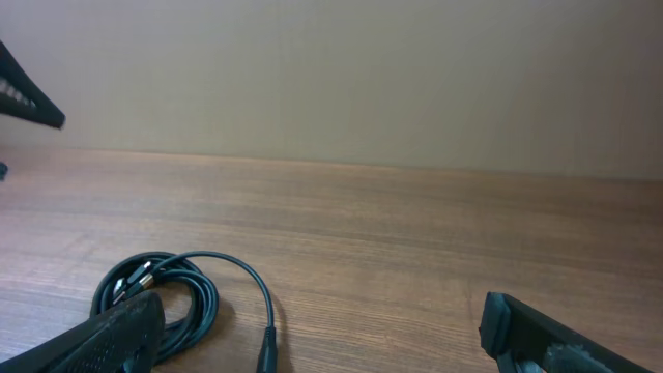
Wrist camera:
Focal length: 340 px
Query: Looking at this photo, would you say the spot at pixel [489, 233] is nearer to the camera than the spot at pixel [189, 297]? (Y/N)
Result: N.
Query: At what distance from the camera does the spot at pixel [338, 67] appear, in inches? Leave out the unit.
Result: 22.2
Query: How much further from the lens than the spot at pixel [425, 258] is the spot at pixel [303, 226], in inches? Leave out the unit.
Result: 2.6
Query: How far does the spot at pixel [91, 268] lie from the point of view of this shot, in inches? Leave out the unit.
Result: 15.1
Query: distance camera the spot at pixel [457, 290]
I need it in inches. Leave out the unit.
Result: 13.4
